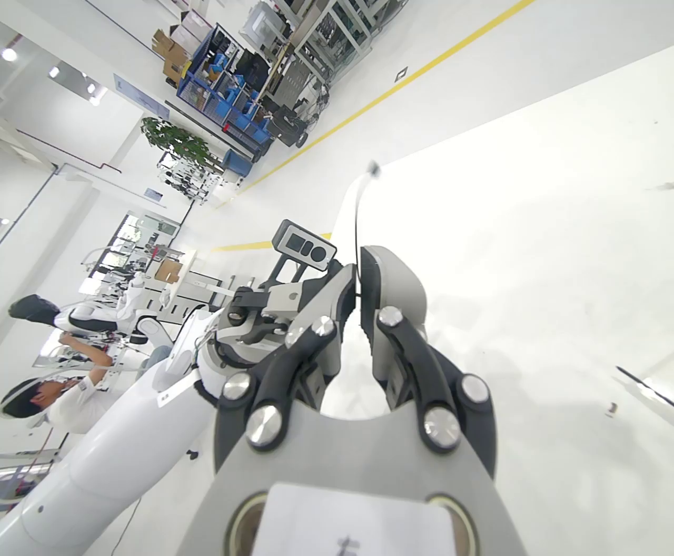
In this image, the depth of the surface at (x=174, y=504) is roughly 199.6 cm.
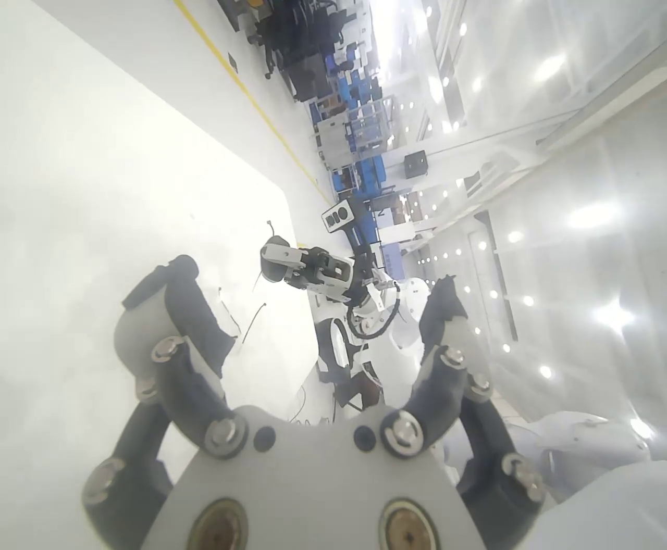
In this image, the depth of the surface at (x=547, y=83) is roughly 348.2 cm.
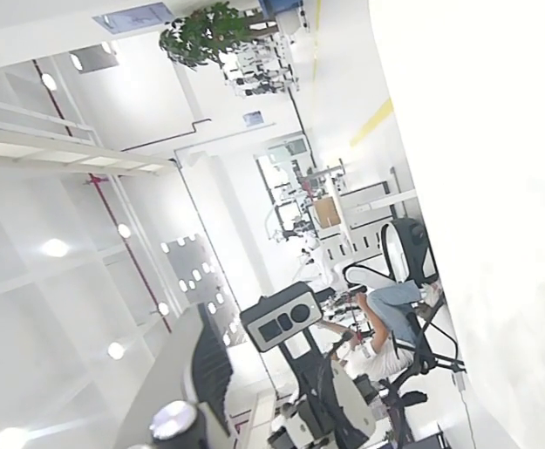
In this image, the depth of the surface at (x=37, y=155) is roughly 643.1 cm.
